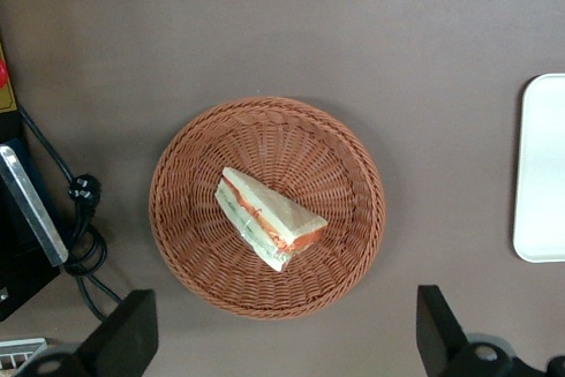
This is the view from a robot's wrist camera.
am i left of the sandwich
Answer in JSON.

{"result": false}

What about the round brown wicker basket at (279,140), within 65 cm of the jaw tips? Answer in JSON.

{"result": true}

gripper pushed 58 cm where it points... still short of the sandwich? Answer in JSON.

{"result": false}

